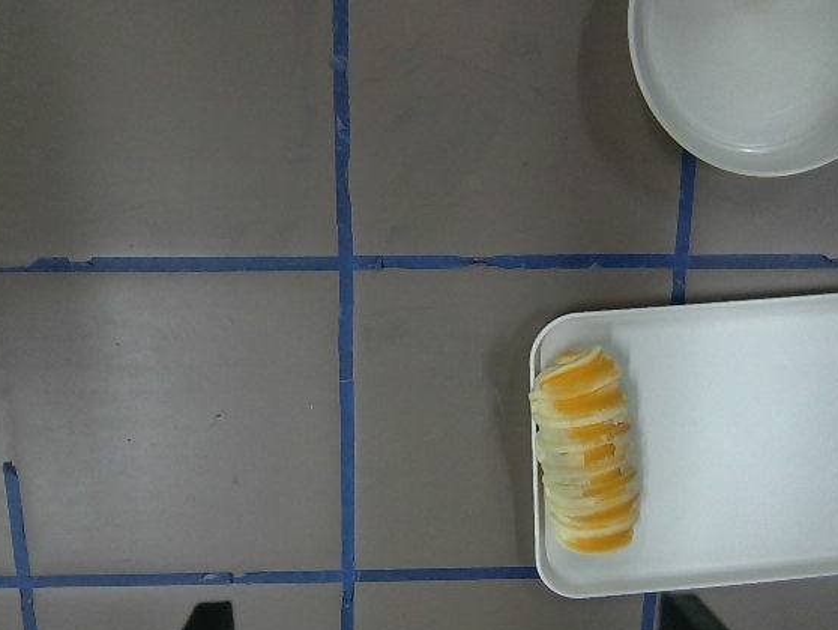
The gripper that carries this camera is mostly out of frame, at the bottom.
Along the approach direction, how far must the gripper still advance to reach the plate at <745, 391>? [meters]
0.353
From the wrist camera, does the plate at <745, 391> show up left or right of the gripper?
right
